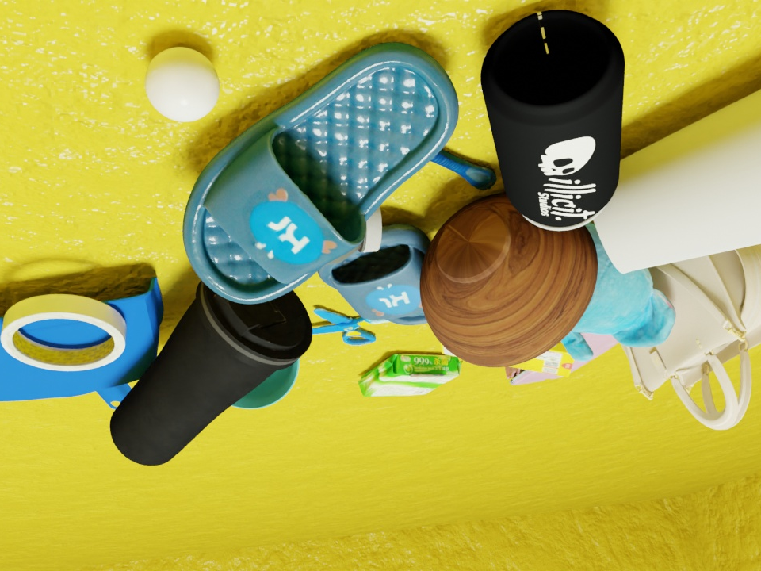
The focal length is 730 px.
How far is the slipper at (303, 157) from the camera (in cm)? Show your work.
Edges: (190, 263), (453, 86)
Actual span across the view ≈ 19.8 cm
Span in pixels = √((453 - 190)² + (263 - 86)²) = 317 px
Distance = focal length × actual span / span in pixels = 730 × 19.8 / 317 = 45.6 cm
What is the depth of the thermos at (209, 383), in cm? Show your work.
Edges: (111, 438), (296, 294)
Actual span across the view ≈ 21.1 cm
Span in pixels = √((296 - 111)² + (438 - 294)²) = 234 px
Distance = focal length × actual span / span in pixels = 730 × 21.1 / 234 = 65.8 cm
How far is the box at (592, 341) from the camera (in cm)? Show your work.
Edges: (511, 384), (613, 338)
Actual span across the view ≈ 14.0 cm
Span in pixels = √((613 - 511)² + (384 - 338)²) = 112 px
Distance = focal length × actual span / span in pixels = 730 × 14.0 / 112 = 91.2 cm
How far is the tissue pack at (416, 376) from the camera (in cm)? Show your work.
Edges: (362, 374), (459, 374)
Actual span across the view ≈ 12.7 cm
Span in pixels = 459 - 362 = 97 px
Distance = focal length × actual span / span in pixels = 730 × 12.7 / 97 = 95.6 cm
